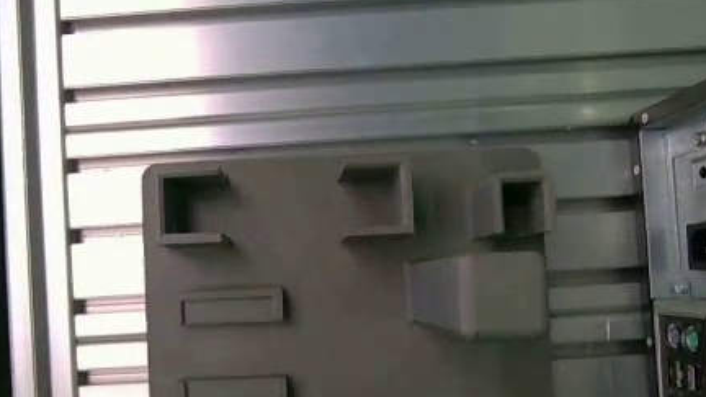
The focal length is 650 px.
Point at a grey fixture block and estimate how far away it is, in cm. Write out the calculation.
Pixel: (478, 296)
Edge pixels: (475, 254), (478, 337)
Span in pixels = √((478 − 475)² + (337 − 254)²) = 83 px
Actual span ≈ 2.7 cm
Depth = focal length × actual span ÷ span in pixels = 650 × 2.7 ÷ 83 = 21.1 cm
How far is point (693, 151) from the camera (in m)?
0.32
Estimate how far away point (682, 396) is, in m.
0.32
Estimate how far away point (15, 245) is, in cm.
36.4
